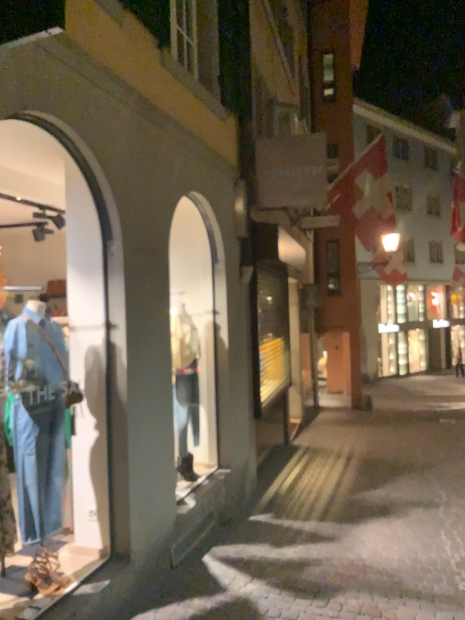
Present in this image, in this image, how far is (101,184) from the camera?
3.24 m

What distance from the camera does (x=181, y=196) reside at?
14.4ft

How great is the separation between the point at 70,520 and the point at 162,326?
54.7 inches

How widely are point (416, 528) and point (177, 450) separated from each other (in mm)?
2295

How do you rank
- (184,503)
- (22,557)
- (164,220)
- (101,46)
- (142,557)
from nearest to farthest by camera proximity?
(22,557) < (101,46) < (142,557) < (164,220) < (184,503)

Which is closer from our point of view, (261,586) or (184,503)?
(261,586)

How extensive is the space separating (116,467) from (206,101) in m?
3.36

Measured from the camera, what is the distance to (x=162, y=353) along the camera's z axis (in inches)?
144

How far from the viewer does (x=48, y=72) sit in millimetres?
2660

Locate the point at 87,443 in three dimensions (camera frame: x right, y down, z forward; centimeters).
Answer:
(-94, 91, 340)

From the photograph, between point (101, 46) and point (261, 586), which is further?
point (261, 586)

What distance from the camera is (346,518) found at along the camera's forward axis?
15.8ft

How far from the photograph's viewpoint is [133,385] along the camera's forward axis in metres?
3.38

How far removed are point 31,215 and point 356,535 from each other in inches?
148

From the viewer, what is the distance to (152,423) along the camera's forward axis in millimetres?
3582

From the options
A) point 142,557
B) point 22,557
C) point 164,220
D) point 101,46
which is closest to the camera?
point 22,557

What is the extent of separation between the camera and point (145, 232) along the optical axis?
355cm

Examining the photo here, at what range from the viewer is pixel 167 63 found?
4078 millimetres

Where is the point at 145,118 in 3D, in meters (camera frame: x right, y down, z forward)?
(-0.60, -1.29, 3.67)

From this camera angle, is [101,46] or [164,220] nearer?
[101,46]

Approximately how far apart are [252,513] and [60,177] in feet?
11.1

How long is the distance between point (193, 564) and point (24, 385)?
199 centimetres

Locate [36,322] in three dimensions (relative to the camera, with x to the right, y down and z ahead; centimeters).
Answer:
(-111, 11, 296)
